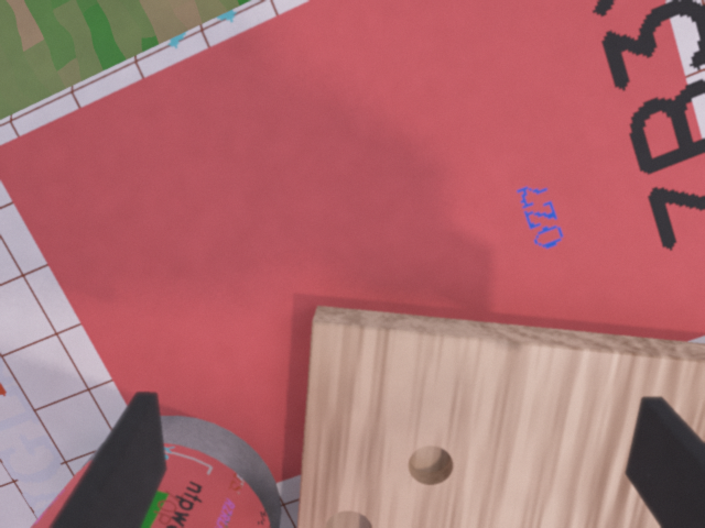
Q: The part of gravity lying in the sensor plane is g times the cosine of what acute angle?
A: 75 deg
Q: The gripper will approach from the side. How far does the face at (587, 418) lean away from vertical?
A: 90 deg
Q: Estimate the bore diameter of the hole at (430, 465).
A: 13 mm
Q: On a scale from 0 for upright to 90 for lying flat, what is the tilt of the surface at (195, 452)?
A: 1 deg
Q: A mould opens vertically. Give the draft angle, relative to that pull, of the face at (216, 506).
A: 0 deg
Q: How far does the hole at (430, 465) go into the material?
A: 6 mm
